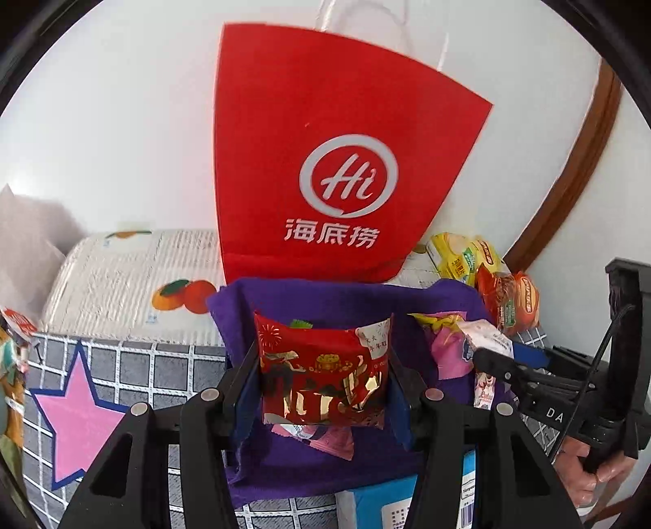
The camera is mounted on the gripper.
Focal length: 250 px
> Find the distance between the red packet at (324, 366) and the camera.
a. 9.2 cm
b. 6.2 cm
a. 9.2 cm
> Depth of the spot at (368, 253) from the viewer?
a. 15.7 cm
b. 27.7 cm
b. 27.7 cm
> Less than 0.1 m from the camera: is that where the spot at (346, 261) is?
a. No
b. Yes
a. No
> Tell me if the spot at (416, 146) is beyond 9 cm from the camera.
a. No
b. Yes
b. Yes
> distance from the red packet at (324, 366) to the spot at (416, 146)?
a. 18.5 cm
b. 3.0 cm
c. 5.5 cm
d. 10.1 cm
a. 18.5 cm
